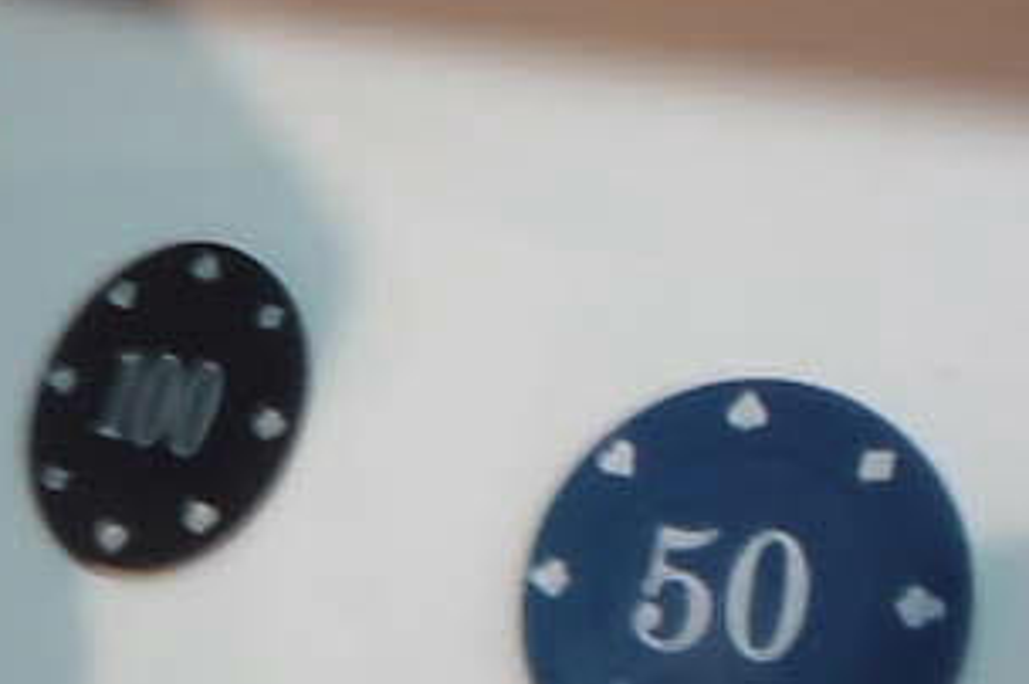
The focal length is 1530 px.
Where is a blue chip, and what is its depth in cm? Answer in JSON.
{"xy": [749, 570], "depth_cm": 13.3}
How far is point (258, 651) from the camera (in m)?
0.16
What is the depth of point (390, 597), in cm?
15.3
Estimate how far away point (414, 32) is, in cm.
17.2
